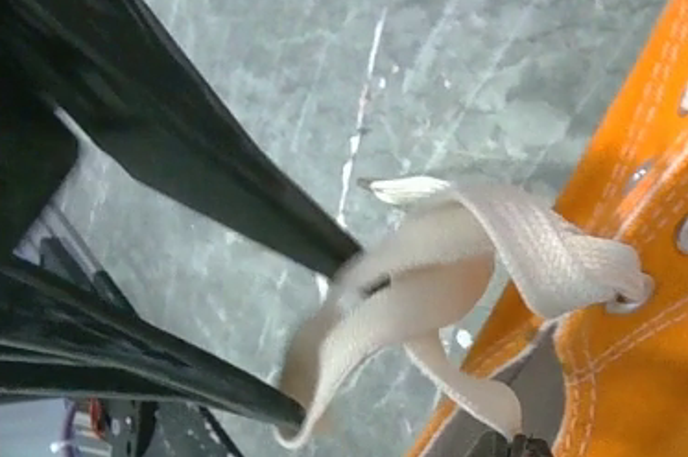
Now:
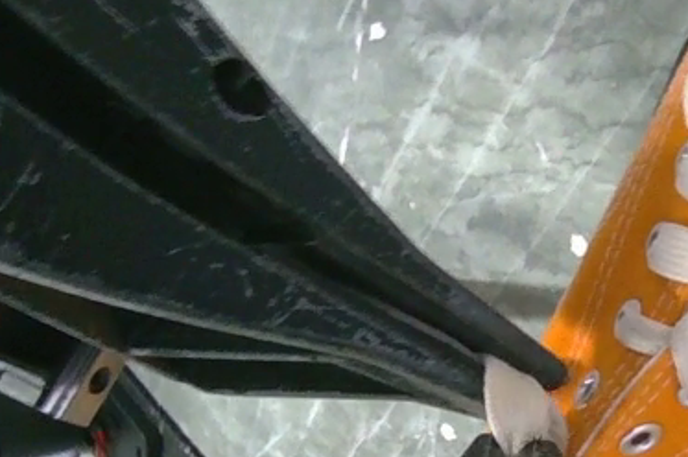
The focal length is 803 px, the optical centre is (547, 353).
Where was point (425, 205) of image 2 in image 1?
[461, 81]
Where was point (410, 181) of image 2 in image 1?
[446, 57]
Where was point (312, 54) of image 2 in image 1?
out of view
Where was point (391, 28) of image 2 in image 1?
out of view
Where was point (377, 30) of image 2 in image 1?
out of view
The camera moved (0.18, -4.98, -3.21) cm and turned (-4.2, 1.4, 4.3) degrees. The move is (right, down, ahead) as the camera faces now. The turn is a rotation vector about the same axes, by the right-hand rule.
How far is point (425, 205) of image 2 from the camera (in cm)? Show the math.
In image 1: (461, 81)
Lens distortion: small
Without the rotation = (461, 81) rotated by (4.2, -1.4, -4.3) degrees = (415, 21)
Shift in y = 21 - 205 = -184 px
Pixels from centre = 21 - 353 = -332 px
Depth = (focal length * move down - pixels from centre * move ahead) / shift = (803 * (-4.98) - (-332) * (-3.21)) / (-184) = (-3998.94 - 1065.72) / (-184) = -5064.66 / (-184) = 27.5 cm
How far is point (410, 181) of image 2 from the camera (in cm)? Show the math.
In image 1: (446, 57)
Lens distortion: small
Without the rotation = (446, 57) rotated by (4.2, -1.4, -4.3) degrees = (398, -3)
Shift in y = -3 - 181 = -184 px
Pixels from centre = -3 - 353 = -356 px
Depth = (focal length * move down - pixels from centre * move ahead) / shift = (803 * (-4.98) - (-356) * (-3.21)) / (-184) = (-3998.94 - 1142.76) / (-184) = -5141.7 / (-184) = 27.9 cm
